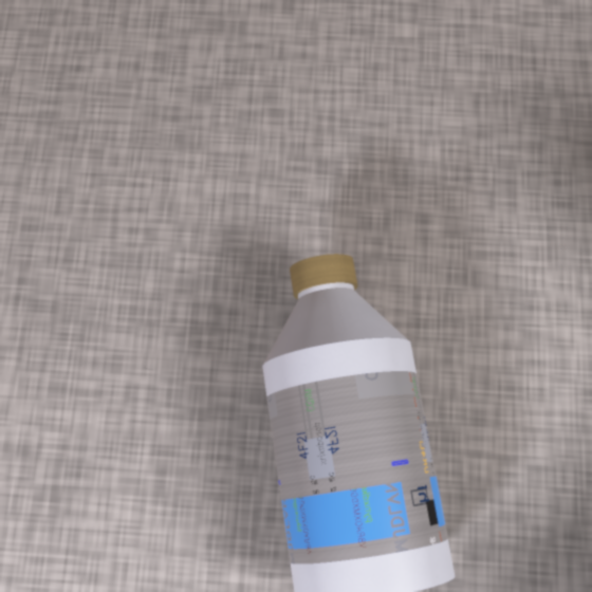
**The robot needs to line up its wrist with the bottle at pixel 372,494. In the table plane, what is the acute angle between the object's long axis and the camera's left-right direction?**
Approximately 81°

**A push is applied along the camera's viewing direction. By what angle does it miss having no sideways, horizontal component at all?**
Approximately 14°

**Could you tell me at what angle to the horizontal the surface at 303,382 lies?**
Approximately 29°

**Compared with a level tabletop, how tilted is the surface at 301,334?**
Approximately 46°

